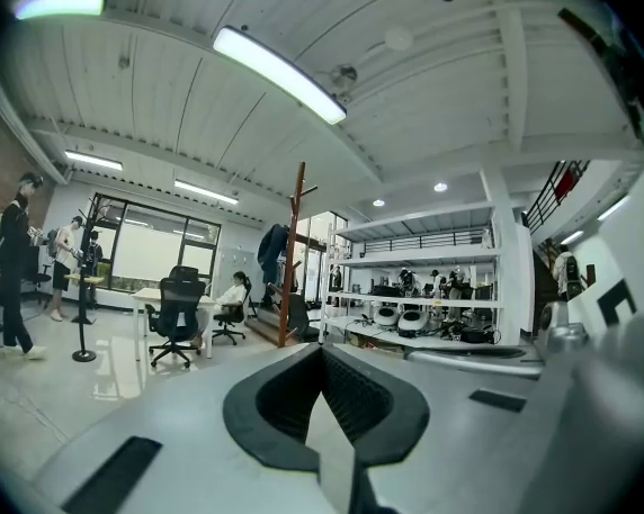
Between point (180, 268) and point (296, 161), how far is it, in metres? Approximately 2.08 metres.
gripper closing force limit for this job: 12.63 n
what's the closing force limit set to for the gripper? it's set to 12.63 n.
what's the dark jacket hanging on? the wooden coat rack
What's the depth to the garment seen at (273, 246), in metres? Approximately 0.70 metres.
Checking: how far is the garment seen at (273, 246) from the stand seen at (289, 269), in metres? Approximately 0.12 metres.
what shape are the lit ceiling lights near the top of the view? they're long, narrow bars.
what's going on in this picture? it's a wide, fisheye view of a bright workshop or office with a few people, a desk with chairs, and metal shelves full of equipment, seen from above a gripper.
